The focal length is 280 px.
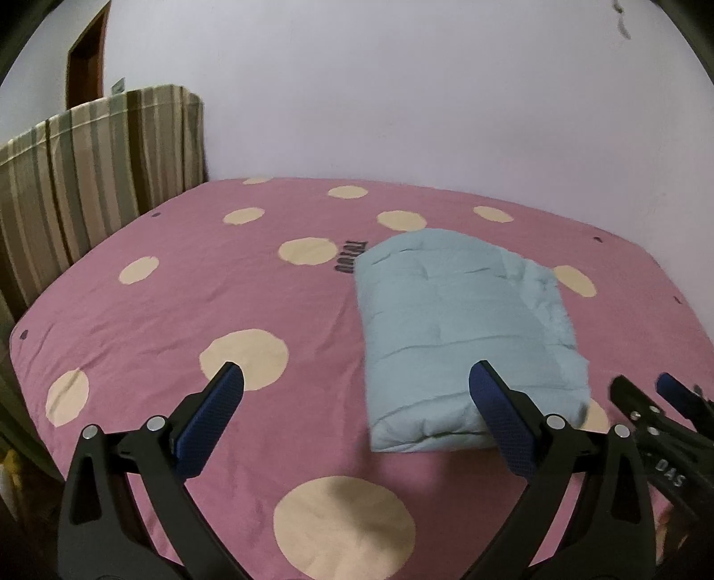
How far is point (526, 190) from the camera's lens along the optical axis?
2.295 feet

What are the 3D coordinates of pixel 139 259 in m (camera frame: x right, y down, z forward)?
(-0.464, -0.067, 0.448)

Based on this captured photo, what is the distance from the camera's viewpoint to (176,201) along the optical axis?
2.479 ft

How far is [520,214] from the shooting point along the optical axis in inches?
25.71

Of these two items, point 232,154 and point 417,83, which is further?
point 232,154

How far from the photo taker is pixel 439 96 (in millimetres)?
622

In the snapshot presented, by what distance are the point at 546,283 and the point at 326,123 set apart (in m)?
0.773

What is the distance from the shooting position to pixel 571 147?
1.858 ft

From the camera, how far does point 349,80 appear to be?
655 millimetres

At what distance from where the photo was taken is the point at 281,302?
35.9 cm

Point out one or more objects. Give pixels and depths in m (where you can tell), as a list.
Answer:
- light blue puffy jacket [464, 326]: 0.225 m
- brown door [84, 63]
- striped headboard cushion [89, 170]
- pink cover [222, 304]: 0.352 m

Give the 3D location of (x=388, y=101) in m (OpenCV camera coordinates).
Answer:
(0.088, -0.557, 0.672)

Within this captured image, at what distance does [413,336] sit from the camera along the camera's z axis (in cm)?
22.4

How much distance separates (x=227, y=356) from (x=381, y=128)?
0.749m

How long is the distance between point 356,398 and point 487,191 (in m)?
0.758

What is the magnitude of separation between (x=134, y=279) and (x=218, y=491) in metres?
0.431

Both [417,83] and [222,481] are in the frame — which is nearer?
[222,481]

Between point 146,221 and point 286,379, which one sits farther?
point 146,221
